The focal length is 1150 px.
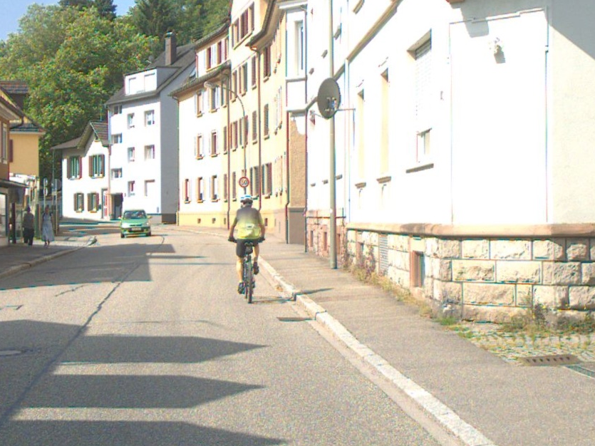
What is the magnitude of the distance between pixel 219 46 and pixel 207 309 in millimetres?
59988

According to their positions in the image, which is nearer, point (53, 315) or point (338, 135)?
point (53, 315)

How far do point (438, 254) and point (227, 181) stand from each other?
56969 mm

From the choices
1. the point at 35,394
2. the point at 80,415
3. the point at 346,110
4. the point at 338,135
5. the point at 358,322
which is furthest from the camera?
the point at 338,135

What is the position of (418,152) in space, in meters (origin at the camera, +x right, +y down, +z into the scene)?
(1.88, -1.05, 18.12)

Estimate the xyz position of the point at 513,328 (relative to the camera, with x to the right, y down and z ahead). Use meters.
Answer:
(2.60, 1.21, 14.16)

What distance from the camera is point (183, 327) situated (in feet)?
49.8

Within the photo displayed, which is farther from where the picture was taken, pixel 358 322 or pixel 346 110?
pixel 346 110

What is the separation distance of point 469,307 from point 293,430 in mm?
7092

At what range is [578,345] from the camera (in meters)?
12.8

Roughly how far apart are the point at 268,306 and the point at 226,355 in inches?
254

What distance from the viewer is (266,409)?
9.06 metres

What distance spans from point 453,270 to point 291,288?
7.04 m

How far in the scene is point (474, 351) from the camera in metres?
12.6

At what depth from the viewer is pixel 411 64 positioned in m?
18.1

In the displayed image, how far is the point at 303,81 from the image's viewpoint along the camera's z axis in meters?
37.0

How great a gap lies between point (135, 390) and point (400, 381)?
8.01 feet

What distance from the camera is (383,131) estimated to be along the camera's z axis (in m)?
21.3

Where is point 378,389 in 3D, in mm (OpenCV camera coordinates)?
(704, 1384, 10154)

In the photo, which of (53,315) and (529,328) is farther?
(53,315)

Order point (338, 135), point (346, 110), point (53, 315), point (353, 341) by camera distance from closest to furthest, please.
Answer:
1. point (353, 341)
2. point (53, 315)
3. point (346, 110)
4. point (338, 135)

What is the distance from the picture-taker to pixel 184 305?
1870 cm

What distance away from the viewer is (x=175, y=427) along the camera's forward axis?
8143mm
